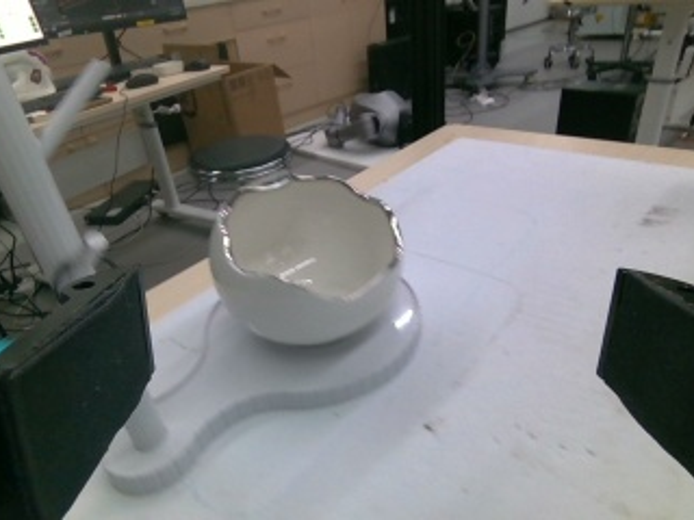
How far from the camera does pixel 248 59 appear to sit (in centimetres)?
267.3

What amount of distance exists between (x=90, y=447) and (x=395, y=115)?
2522 millimetres

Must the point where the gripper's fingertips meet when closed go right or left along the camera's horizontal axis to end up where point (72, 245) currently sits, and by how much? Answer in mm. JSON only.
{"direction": "left", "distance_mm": 128}

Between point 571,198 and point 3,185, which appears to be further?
point 571,198

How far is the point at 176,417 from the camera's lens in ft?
0.952

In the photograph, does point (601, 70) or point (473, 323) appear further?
point (601, 70)

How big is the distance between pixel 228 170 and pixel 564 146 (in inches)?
33.86

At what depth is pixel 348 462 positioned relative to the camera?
26.8cm

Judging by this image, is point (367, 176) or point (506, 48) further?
point (506, 48)

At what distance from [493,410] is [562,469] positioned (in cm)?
4.9

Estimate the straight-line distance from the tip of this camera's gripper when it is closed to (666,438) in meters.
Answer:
0.063

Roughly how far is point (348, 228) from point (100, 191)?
1.957 metres

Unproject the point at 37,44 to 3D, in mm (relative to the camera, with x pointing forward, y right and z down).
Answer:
(1421, -966, -674)

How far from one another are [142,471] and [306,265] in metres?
0.180

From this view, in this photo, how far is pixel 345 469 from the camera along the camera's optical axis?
265 millimetres

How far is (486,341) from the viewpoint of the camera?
13.63 inches

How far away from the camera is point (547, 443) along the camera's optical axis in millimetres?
271

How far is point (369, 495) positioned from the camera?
0.823ft

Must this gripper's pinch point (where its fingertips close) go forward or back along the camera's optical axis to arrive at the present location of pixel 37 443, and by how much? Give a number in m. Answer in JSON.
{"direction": "back", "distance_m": 0.059}

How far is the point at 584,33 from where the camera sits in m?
4.675

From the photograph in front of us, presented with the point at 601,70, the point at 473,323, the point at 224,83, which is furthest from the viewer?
the point at 601,70

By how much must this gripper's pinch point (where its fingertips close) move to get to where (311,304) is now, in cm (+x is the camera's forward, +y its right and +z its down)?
(16.8, -2.6, 1.9)

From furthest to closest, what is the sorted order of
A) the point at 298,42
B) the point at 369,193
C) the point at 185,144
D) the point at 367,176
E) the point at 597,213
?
the point at 298,42
the point at 185,144
the point at 367,176
the point at 369,193
the point at 597,213

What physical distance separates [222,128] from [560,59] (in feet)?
11.626

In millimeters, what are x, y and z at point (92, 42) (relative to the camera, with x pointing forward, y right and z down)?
(1948, -1086, -928)

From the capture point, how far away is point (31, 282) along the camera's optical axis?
5.428 feet

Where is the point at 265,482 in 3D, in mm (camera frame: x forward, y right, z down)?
(261, -46, 125)
